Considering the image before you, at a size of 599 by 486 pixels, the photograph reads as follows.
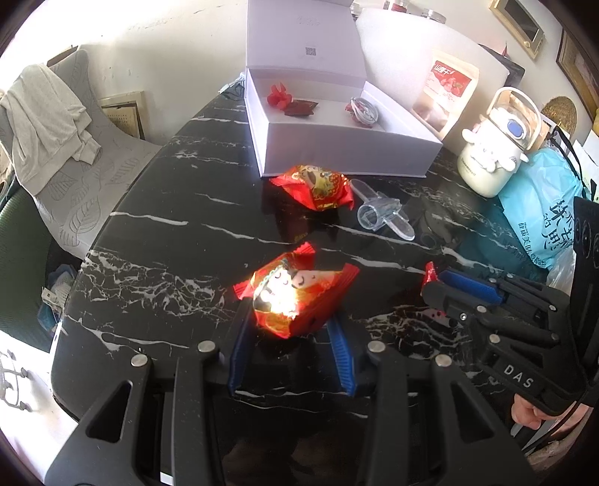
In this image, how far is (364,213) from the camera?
7.42 inches

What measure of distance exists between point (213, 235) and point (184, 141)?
15.3cm

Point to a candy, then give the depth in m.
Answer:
(288, 295), 0.094 m

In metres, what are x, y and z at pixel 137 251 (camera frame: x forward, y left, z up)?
(0.154, 0.122, -0.010)

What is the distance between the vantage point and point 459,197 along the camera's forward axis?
265 mm

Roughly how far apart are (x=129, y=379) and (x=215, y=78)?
76.9 cm

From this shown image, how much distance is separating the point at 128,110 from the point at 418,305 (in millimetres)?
1013

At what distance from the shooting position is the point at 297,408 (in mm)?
111

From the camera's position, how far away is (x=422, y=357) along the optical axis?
0.135m

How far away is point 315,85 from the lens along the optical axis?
0.338 metres

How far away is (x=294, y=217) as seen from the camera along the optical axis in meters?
0.195

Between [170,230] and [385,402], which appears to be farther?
[170,230]

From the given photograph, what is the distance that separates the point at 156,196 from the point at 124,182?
54.5cm

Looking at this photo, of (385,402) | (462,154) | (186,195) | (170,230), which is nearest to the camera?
(385,402)

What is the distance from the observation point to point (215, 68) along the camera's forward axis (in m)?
0.531

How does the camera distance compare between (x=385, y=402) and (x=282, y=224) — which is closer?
(x=385, y=402)

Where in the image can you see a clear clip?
[386, 213]

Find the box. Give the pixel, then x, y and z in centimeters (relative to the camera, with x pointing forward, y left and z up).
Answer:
(337,150), at (21.1, -4.5, 8.8)

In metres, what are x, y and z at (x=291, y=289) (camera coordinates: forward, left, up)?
(0.094, 0.000, -0.021)

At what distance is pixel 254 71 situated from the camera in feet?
0.968
